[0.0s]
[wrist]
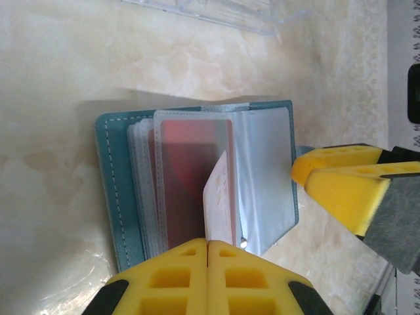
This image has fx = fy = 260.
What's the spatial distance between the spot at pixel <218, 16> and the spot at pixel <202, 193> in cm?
11 centimetres
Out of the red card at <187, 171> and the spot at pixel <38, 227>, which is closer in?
the spot at pixel <38, 227>
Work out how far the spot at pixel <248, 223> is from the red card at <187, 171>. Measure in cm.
7 centimetres
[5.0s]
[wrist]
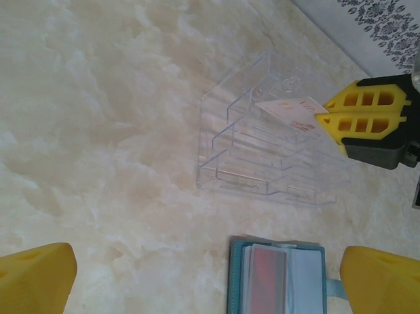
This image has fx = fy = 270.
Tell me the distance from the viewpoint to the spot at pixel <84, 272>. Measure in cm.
19 centimetres
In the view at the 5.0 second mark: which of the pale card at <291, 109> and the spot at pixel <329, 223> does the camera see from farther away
the spot at pixel <329, 223>
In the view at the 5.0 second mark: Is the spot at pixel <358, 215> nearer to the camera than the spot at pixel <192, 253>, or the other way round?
the spot at pixel <192, 253>
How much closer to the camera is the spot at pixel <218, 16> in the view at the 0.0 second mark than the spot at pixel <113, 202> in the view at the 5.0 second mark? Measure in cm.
6 centimetres
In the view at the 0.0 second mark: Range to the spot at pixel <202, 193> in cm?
13 centimetres
